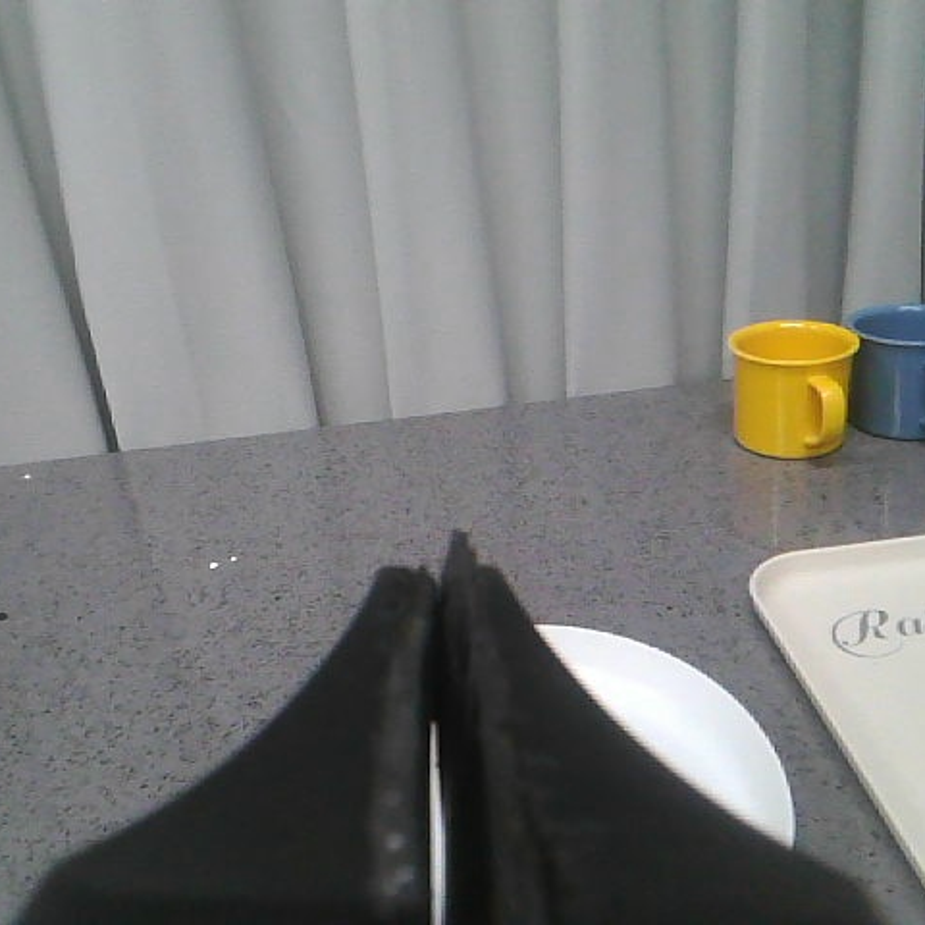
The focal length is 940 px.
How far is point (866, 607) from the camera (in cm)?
45.2
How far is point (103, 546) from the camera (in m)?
0.593
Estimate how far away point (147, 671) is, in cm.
47.1
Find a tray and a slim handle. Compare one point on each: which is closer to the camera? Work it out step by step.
Tray: at (918, 640), depth ~ 42.6 cm
Slim handle: at (833, 405), depth ~ 56.8 cm
Depths: 42.6 < 56.8
Closer: tray
